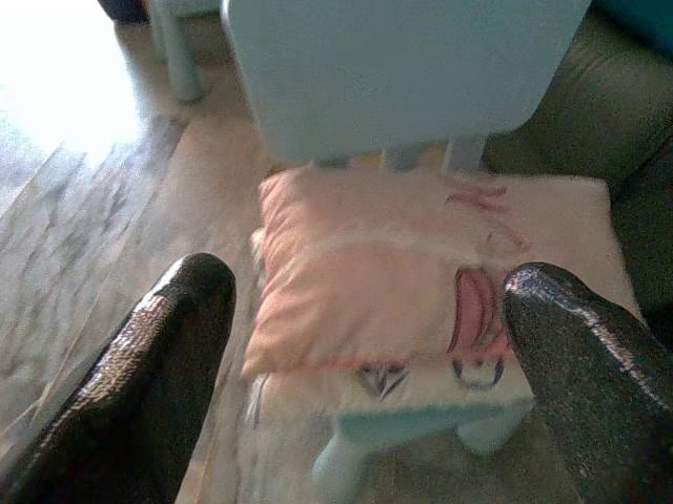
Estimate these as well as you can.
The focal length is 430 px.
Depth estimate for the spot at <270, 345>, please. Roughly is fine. roughly 14 inches
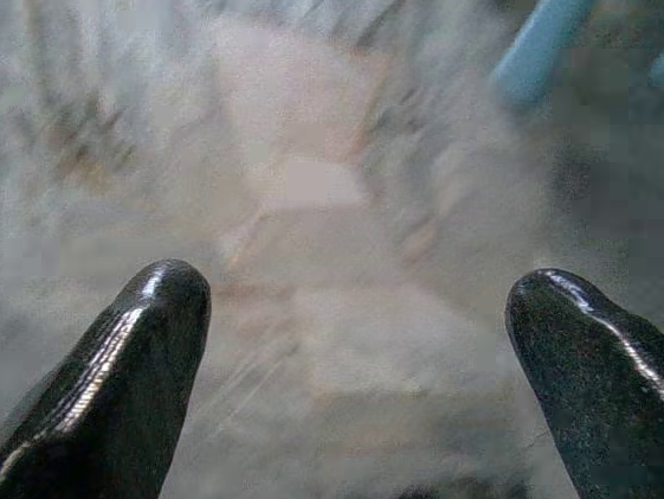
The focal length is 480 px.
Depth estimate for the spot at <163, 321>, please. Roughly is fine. roughly 3 inches
